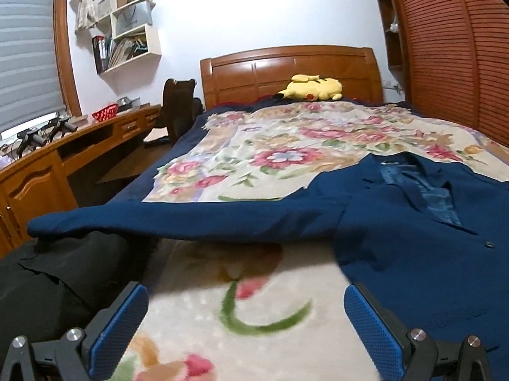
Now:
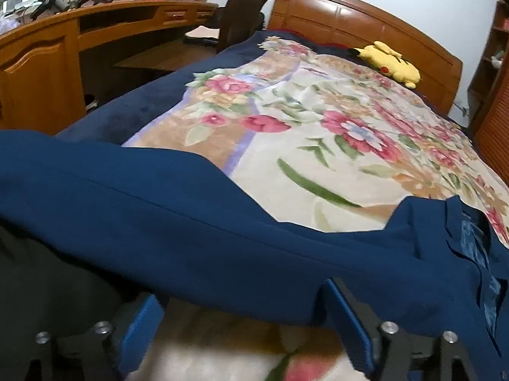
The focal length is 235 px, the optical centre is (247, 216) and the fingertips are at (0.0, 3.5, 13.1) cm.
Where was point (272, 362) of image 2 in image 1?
[226, 287]
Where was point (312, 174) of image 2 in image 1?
[242, 194]
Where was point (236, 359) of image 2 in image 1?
[203, 290]
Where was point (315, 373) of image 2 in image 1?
[257, 286]
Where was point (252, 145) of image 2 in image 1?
[202, 195]
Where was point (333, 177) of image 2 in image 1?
[257, 190]
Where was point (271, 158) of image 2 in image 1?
[214, 197]
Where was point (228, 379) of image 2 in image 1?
[199, 301]
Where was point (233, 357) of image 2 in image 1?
[201, 290]
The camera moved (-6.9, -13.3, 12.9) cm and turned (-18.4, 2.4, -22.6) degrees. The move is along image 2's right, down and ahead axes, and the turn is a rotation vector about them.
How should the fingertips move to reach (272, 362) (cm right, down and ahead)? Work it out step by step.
Same point in image 1: (226, 287)
Lens distortion: too large to triangulate
Depth ≈ 15.2 cm
Right of the camera ≈ 1.9 cm
Down from the camera ≈ 11.0 cm
Offset = (right, down, depth) - fingertips = (1.9, 11.0, 15.2) - (0.0, 3.5, 13.1) = (1.9, 7.5, 2.1) cm
Between the fingers? no
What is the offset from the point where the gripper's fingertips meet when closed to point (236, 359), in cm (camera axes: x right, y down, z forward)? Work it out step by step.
Same point in image 1: (203, 290)
Lens distortion: too large to triangulate
Depth ≈ 15.0 cm
Right of the camera ≈ -0.8 cm
Down from the camera ≈ 10.5 cm
Offset = (right, down, depth) - fingertips = (-0.8, 10.5, 15.0) - (0.0, 3.5, 13.1) = (-0.8, 7.0, 1.9) cm
Between the fingers? no
